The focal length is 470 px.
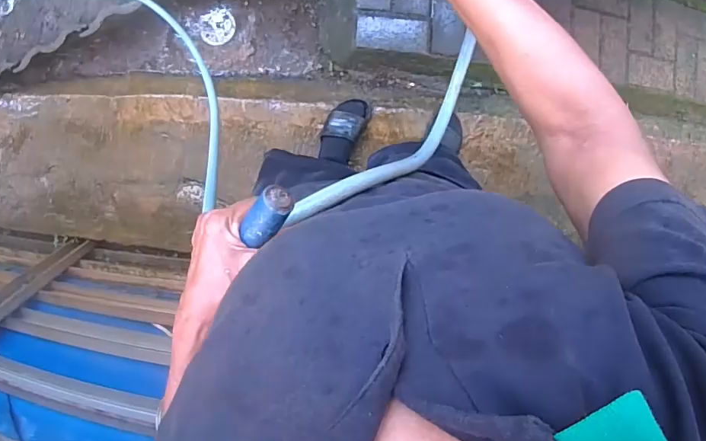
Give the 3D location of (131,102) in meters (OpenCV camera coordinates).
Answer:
(-0.660, -0.345, 1.254)

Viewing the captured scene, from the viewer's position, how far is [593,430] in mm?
132

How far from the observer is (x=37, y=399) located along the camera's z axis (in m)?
0.716

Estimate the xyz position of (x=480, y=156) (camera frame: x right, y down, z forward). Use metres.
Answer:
(0.364, -0.176, 1.292)

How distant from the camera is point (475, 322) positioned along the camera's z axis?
8.03 inches

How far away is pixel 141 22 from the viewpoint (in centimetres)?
123.5

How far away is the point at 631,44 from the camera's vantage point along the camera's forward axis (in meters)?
1.203

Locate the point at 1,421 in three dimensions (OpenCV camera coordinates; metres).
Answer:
(-0.643, 0.405, 0.637)

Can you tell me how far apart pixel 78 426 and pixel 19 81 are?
3.932 ft

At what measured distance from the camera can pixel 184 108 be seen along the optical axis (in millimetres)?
1248

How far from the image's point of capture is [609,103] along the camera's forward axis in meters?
0.286

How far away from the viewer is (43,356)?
2.994 ft

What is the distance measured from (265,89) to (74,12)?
649 millimetres

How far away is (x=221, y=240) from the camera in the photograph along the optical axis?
1.159 ft
